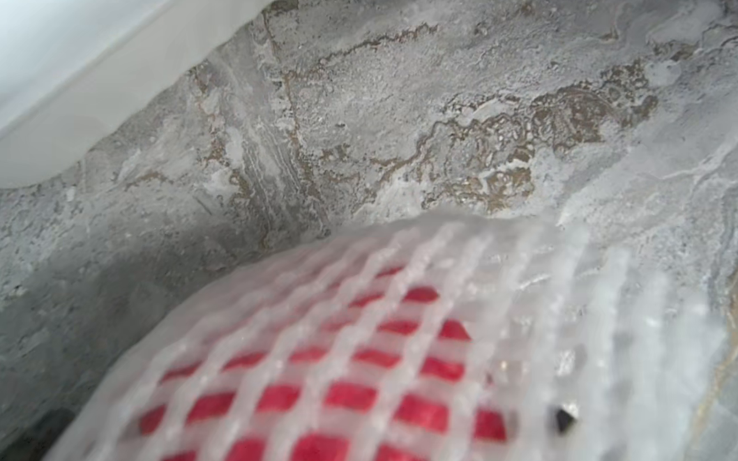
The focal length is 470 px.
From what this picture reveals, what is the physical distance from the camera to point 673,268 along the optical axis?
209 millimetres

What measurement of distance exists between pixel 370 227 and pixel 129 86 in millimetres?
106

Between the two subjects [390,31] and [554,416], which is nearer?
[554,416]

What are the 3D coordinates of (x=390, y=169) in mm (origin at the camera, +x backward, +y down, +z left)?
(-200, -25, -8)

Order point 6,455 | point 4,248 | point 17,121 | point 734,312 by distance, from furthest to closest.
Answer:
point 734,312 → point 4,248 → point 17,121 → point 6,455

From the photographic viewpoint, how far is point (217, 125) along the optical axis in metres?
0.193

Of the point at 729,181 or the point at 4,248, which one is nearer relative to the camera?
the point at 4,248

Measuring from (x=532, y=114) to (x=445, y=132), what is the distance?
40 mm

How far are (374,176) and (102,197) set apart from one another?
0.114 m

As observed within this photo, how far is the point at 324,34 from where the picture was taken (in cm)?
20.6

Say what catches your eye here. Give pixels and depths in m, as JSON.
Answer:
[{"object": "worktop", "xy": [520, 70], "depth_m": 0.216}]

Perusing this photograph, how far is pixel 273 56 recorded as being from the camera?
0.202m

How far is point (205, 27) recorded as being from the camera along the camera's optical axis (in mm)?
169

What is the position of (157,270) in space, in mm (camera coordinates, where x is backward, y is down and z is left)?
(-180, 15, 85)

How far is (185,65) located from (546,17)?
16.6 cm

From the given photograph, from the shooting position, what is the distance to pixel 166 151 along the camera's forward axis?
18.8 cm

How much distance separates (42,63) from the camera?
7.20 inches

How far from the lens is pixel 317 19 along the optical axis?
20.7 cm
